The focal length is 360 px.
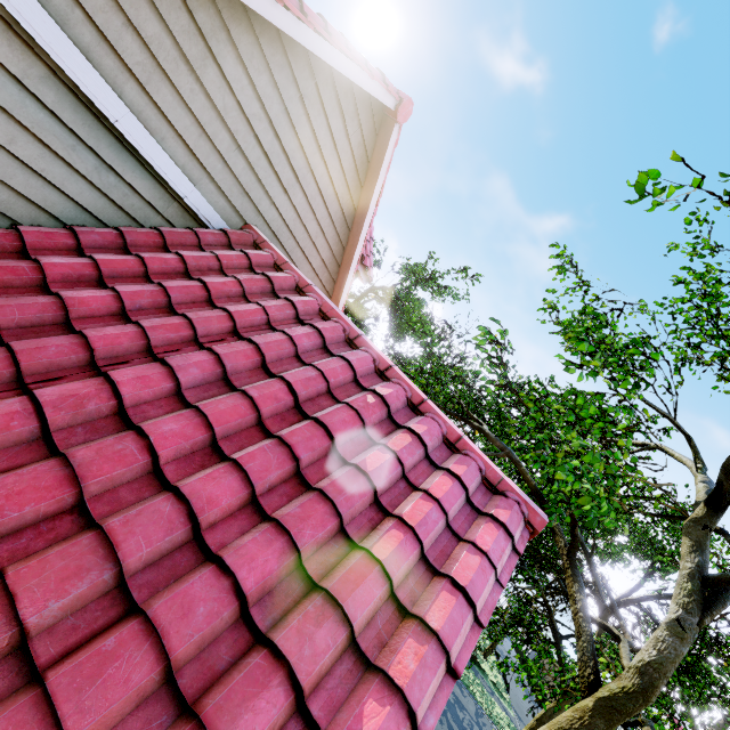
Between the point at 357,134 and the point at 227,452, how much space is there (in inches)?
200

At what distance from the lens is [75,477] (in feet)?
7.30

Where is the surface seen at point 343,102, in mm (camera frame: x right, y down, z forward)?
(-288, -3590, 4984)

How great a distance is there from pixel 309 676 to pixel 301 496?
107 centimetres

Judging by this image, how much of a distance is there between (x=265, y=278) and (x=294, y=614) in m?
3.56

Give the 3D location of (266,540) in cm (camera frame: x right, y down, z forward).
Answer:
(-65, 116, 241)

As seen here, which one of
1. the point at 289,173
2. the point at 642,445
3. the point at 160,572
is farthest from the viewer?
the point at 642,445

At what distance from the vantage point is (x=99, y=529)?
211 cm

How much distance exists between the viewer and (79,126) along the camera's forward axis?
3320 millimetres

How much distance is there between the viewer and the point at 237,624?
2.12 metres

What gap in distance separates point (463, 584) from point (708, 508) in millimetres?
5449

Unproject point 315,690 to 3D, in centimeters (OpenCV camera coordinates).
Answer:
(-28, 181, 203)

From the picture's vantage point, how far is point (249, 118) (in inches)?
168

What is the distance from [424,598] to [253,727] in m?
1.29

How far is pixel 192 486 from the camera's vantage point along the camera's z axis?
8.03 feet

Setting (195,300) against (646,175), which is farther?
(195,300)

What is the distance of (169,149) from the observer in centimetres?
395

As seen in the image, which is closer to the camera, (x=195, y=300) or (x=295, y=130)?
(x=195, y=300)

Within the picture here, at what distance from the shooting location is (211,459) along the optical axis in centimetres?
274

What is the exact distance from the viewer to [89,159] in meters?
3.55

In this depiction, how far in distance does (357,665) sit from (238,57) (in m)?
5.41

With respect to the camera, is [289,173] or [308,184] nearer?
[289,173]

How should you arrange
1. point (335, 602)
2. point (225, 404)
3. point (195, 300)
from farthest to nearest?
point (195, 300) > point (225, 404) > point (335, 602)
